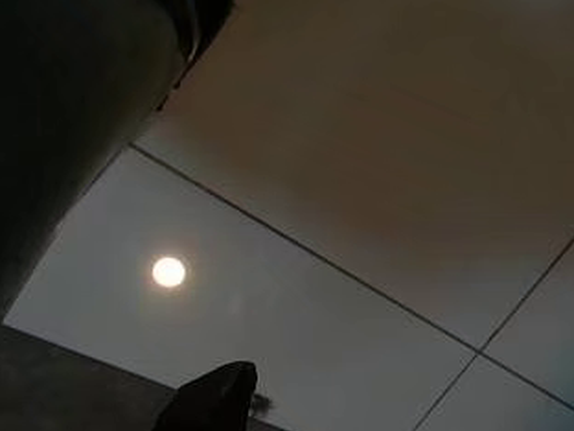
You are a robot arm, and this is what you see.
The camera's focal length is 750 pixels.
Query: How far is point [243, 174] to point [392, 315], in mm? No need to be exact.
Result: 188 millimetres
Query: Depth of point [183, 282] from the viewer, in mm? No need to be exact.
Result: 640 millimetres
Query: How far does the camera sit from point [243, 174], in mm? No need to be exact.
Result: 608 millimetres
Query: What is the distance between the camera and point [343, 85], in mm? No need to be exact.
Result: 586 millimetres
Query: Let me check the distance from point [183, 282] to point [256, 280]. Measure in mm. No need to be exact.
Result: 62 millimetres
Query: How much larger is the depth of point [449, 96] than that of point [227, 407], in mm? No need to be exact.
Result: 494 millimetres
Query: Taking depth into account, what's the distance between point [449, 96] and point [343, 85], in mm? No need to be exact.
Result: 87 millimetres
